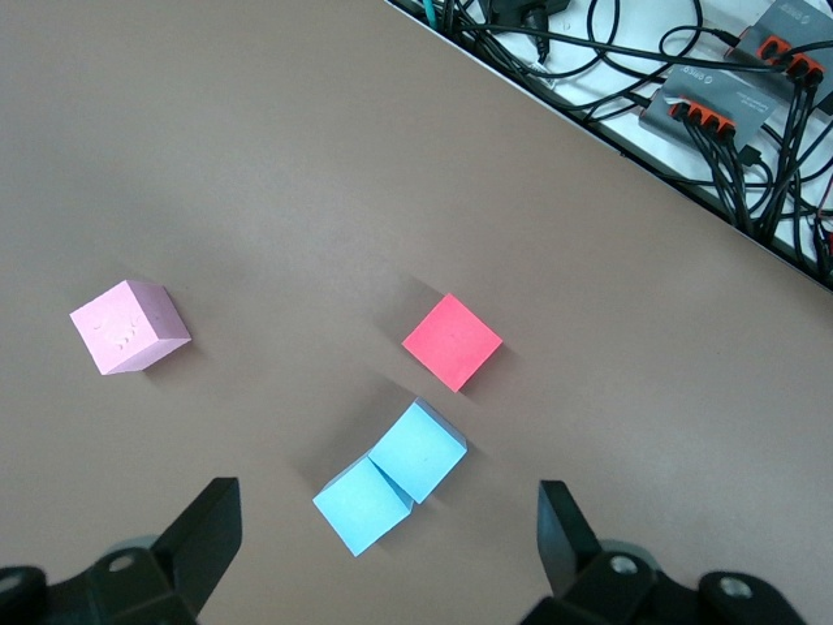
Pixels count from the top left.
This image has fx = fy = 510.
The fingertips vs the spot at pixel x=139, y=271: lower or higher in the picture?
In the picture, the fingertips appear lower than the spot at pixel x=139, y=271.
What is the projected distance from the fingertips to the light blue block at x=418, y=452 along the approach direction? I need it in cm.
25.2 centimetres ahead.
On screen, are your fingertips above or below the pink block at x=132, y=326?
In the photo, the fingertips are below the pink block at x=132, y=326.
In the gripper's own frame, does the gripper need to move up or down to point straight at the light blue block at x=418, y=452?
It's down in the gripper's frame.
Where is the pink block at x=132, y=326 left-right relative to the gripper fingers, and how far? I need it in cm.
It comes to 24.2 centimetres left.
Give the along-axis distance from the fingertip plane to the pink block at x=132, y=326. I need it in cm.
27.7 centimetres from the fingertips.
